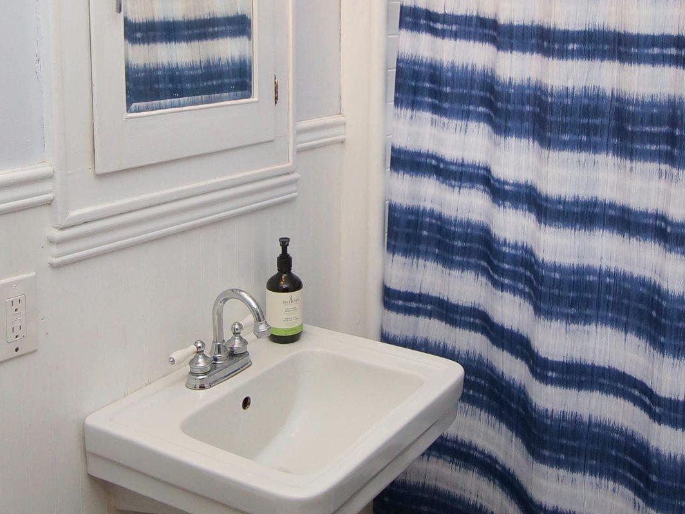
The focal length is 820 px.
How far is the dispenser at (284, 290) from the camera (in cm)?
161.7
